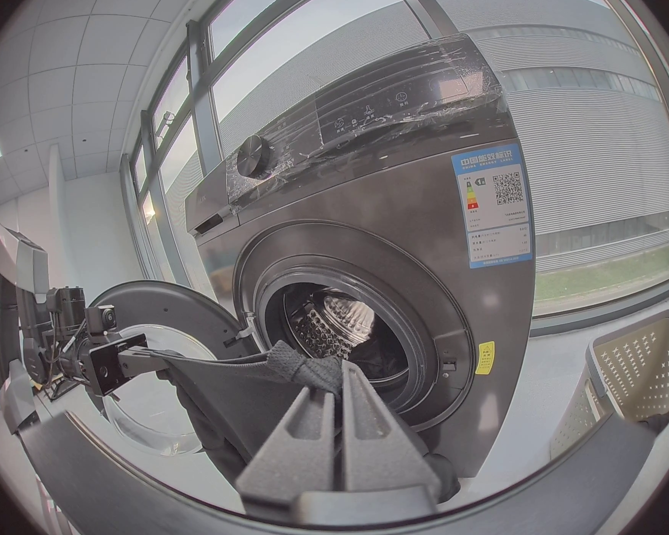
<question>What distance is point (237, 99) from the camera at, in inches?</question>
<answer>39.6 inches</answer>
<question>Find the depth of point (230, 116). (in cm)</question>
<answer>107.4 centimeters</answer>
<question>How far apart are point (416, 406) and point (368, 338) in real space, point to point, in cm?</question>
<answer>35.3 centimeters</answer>
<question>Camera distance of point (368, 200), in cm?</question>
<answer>19.9 centimeters</answer>
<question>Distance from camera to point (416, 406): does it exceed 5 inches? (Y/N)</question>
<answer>Y</answer>
